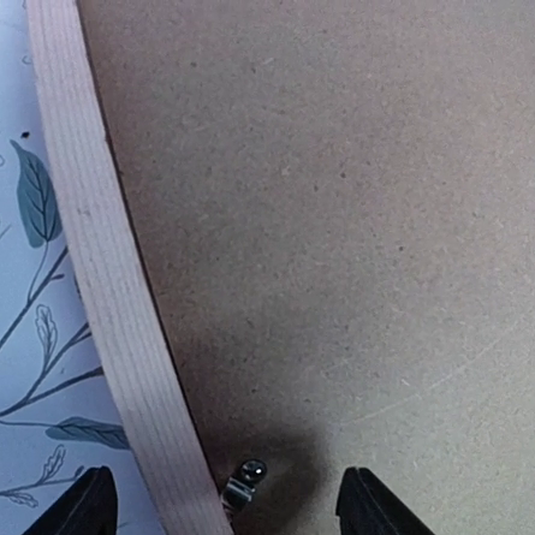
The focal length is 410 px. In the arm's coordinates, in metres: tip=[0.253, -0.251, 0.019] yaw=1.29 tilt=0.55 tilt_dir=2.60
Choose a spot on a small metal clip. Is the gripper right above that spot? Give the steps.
Small metal clip: at (237, 493)
Spot straight below the gripper: (226, 484)
Error right in the picture ≈ 0.003 m
Error up in the picture ≈ -0.003 m
Picture right, in the arm's axes = (cos(yaw), sin(yaw)) = (cos(1.29), sin(1.29)) = (0.277, 0.961)
Picture up, in the arm's axes = (-sin(yaw), cos(yaw)) = (-0.961, 0.277)
Move = error right × picture right + error up × picture up = 0.003 × (0.277, 0.961) + (-0.003) × (-0.961, 0.277) = (0.004, 0.002) m
Goal = tip + move = (0.253, -0.251) + (0.004, 0.002) = (0.257, -0.249) m
Distance to move = √(0.004² + 0.002²) = 0.004 m
Lined up (within 0.02 m)? 0.004 < 0.02, so yes
